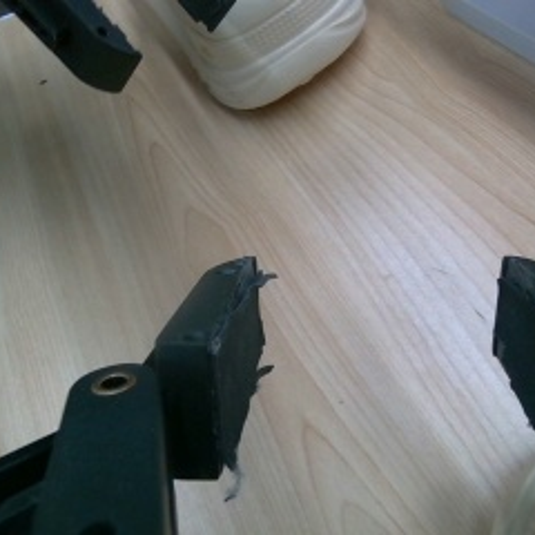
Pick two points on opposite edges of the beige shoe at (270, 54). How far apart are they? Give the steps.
Real size ≈ 8.5 cm
Edge pixels: (188, 54), (339, 54)
Size in the image = 339 - 188 = 151 px
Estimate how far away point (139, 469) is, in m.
0.054
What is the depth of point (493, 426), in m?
0.171
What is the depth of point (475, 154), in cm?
23.2
